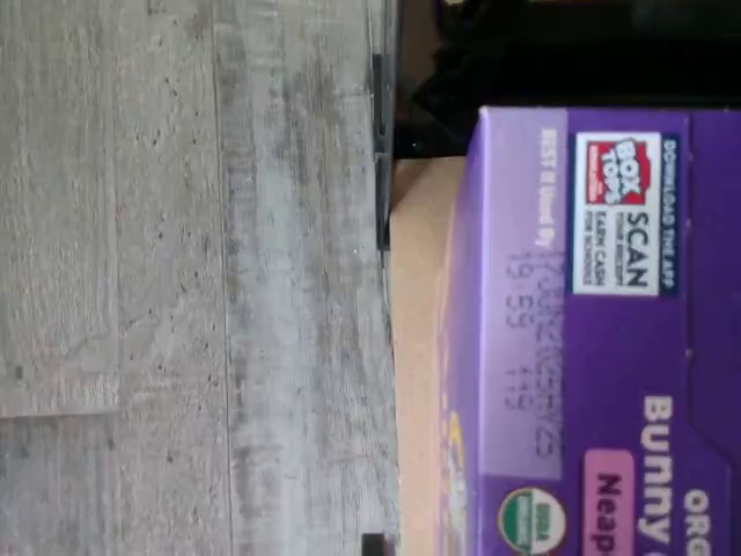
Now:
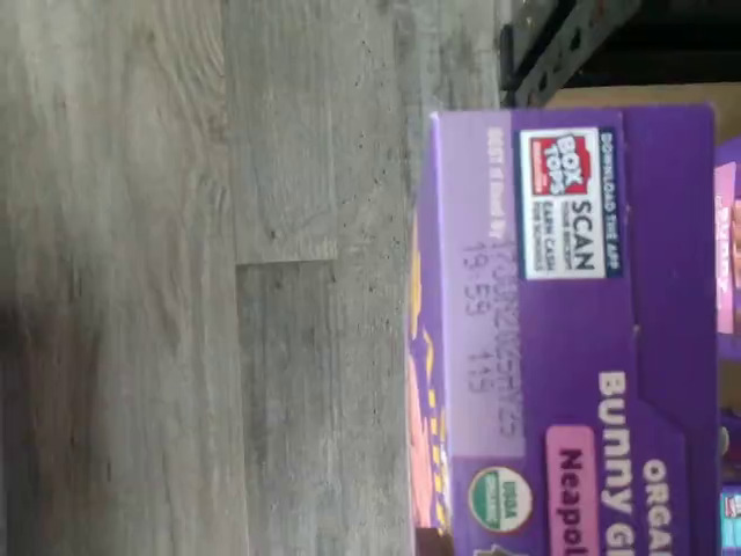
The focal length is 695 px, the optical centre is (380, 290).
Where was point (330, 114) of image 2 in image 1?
[114, 186]
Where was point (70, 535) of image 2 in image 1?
out of view
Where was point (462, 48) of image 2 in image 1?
[317, 88]
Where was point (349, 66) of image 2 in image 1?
[144, 116]
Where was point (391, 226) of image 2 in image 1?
[206, 358]
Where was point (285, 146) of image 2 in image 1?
[43, 236]
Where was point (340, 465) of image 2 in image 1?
out of view
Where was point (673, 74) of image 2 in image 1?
hidden
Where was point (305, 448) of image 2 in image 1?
out of view
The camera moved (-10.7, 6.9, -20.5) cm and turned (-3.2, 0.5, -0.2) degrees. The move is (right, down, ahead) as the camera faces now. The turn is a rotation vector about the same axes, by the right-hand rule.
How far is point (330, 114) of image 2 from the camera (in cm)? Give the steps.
Match in image 1: (114, 186)
Lens distortion: small
Corrected for the turn = (114, 186) rotated by (3.2, -0.5, 0.2) degrees = (105, 145)
Shift in x = 105 − 330 = -225 px
Pixels from centre = 105 − 380 = -275 px
Depth = (focal length × move right − pixels from centre × move ahead) / shift = (695 × (-10.7) − (-275) × (-20.5)) / (-225) = (-7436.5 − 5637.5) / (-225) = -13074 / (-225) = 58.1 cm
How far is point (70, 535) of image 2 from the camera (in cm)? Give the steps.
Match in image 1: out of view, so can't triangulate
Estimated depth ≈ 57.3 cm
